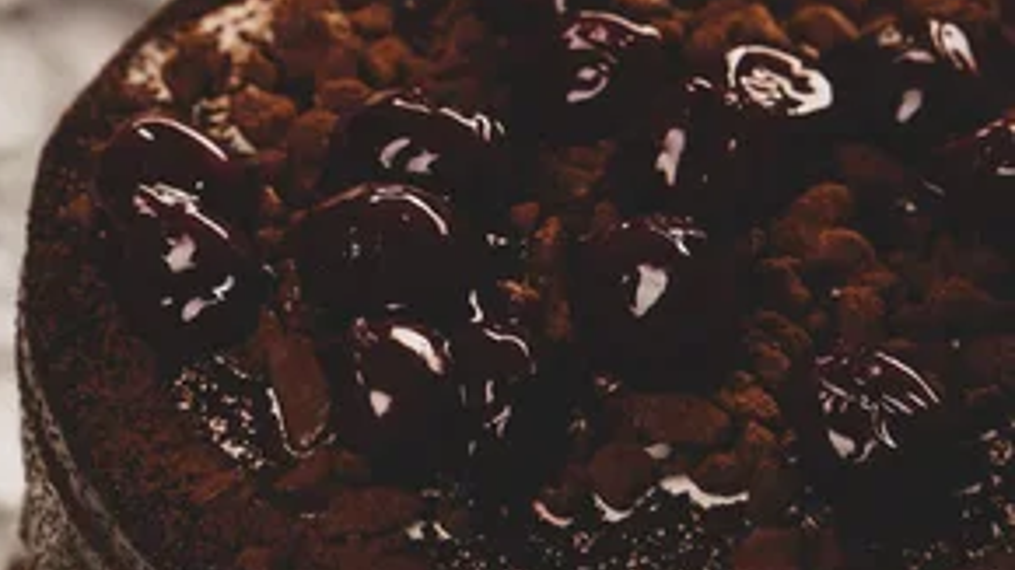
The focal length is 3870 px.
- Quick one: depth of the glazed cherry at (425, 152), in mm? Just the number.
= 463
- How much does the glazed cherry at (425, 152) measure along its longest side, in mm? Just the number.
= 21
